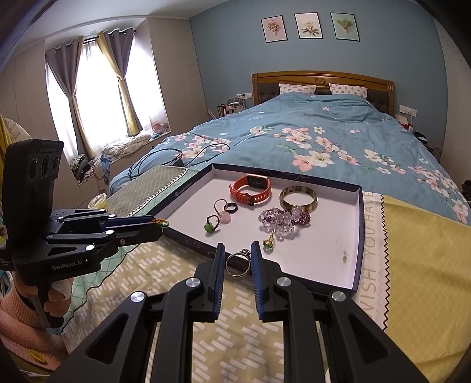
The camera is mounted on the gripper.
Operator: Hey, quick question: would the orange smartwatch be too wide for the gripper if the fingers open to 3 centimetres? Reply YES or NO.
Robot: YES
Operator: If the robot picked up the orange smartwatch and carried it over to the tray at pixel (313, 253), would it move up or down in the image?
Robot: down
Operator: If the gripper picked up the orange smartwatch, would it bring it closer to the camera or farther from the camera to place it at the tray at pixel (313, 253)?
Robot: closer
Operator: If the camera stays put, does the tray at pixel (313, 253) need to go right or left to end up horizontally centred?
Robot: left
